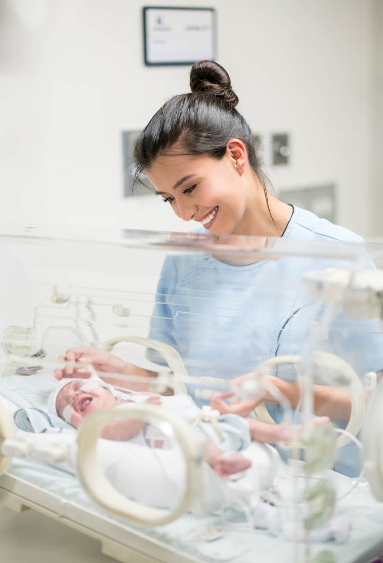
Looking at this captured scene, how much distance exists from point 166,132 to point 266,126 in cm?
167

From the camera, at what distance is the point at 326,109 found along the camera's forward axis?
3.16 meters

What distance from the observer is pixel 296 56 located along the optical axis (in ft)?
9.69

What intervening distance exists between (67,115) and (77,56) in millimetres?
201

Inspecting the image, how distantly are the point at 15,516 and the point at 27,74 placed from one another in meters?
1.41

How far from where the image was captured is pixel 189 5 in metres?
2.46

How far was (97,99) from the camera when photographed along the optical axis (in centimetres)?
225

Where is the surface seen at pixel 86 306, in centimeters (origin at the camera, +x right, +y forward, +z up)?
(-19, 117, -4)

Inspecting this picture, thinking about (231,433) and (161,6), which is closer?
(231,433)

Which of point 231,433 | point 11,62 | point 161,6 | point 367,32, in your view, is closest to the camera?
point 231,433

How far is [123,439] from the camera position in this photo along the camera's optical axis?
92 cm

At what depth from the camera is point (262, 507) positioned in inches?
34.3

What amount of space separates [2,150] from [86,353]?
116cm

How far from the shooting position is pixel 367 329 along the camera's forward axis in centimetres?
94

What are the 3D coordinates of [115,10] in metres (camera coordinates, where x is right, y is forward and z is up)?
(-0.26, 2.26, 0.94)

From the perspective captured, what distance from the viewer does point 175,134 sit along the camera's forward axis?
1260mm

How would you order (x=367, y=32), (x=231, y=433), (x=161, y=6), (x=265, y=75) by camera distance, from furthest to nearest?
(x=367, y=32), (x=265, y=75), (x=161, y=6), (x=231, y=433)

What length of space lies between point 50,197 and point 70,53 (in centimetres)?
48

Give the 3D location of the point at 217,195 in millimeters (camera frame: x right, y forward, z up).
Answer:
(51, 1279, 170)

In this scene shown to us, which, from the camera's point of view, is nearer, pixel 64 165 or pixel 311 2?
pixel 64 165

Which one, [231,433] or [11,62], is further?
[11,62]

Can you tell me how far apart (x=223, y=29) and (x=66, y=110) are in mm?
829

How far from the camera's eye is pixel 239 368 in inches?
38.1
